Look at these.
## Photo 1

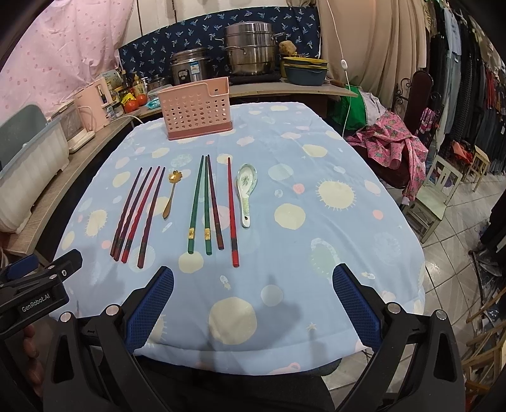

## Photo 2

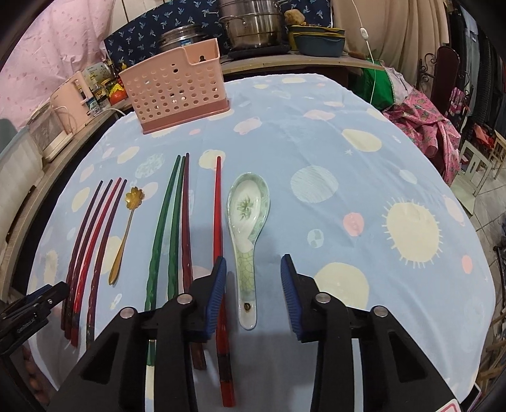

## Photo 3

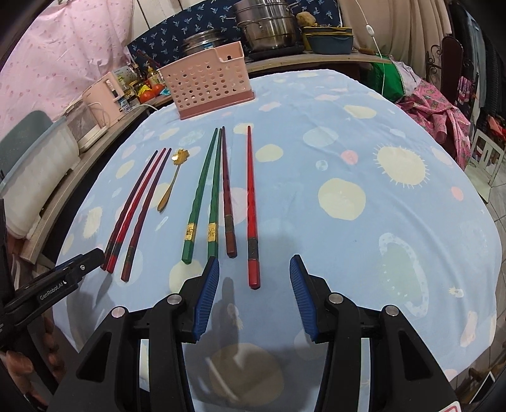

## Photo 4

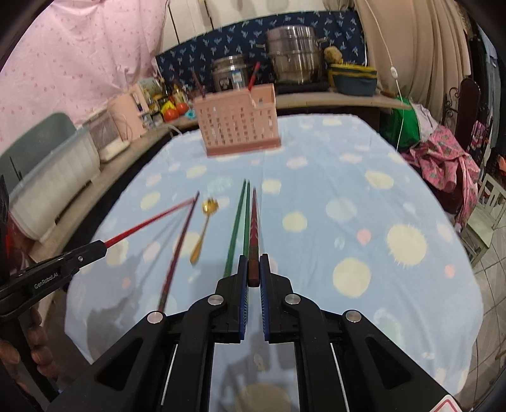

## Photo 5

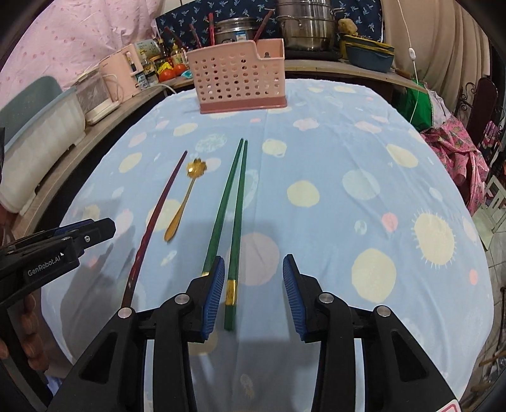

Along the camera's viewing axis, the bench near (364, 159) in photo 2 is 19.1 cm out.
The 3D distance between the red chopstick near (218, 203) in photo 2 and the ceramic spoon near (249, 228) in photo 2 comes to 4.2 cm.
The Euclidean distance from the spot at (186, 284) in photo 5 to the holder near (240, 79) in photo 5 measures 34.9 cm.
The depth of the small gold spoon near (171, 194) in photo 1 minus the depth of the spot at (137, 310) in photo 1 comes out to 26.2 cm.
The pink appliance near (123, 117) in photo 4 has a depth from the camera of 65.2 cm.
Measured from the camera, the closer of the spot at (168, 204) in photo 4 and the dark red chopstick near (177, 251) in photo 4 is the dark red chopstick near (177, 251) in photo 4.
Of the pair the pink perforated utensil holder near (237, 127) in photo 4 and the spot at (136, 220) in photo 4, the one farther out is the pink perforated utensil holder near (237, 127) in photo 4.
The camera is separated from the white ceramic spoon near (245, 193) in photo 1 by 31.7 cm.
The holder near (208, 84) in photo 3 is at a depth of 35.1 cm.
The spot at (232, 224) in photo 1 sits 27.5 cm from the camera.
